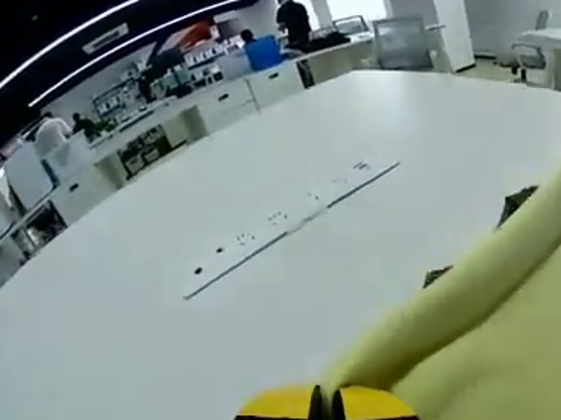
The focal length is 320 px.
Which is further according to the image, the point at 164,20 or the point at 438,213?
the point at 164,20

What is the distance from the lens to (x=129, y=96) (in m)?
5.860

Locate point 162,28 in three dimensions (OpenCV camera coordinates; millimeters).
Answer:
(-2533, -3824, 5595)

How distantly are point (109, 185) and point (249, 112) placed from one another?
42.65 inches

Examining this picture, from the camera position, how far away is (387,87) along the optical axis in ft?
2.302

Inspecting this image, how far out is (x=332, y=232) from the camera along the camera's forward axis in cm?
30.1

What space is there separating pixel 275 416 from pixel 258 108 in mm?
2300

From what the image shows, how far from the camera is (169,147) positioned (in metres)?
4.549

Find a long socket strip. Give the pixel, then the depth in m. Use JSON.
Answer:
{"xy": [285, 220], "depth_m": 0.345}

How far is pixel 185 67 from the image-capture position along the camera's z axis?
17.003 feet

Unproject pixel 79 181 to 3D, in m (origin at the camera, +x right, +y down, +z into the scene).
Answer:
(-1.313, -0.226, 1.789)

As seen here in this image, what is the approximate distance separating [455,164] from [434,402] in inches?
11.53

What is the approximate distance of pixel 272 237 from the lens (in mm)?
329

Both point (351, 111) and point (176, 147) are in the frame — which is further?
point (176, 147)

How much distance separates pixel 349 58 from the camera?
2870mm

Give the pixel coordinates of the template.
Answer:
[517,202]

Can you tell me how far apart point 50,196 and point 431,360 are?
223.6 cm

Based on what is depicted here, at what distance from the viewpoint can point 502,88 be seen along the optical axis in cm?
50.9

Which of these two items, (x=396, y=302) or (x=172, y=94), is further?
(x=172, y=94)

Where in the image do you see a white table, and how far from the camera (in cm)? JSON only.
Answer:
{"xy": [126, 349], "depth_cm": 26.6}
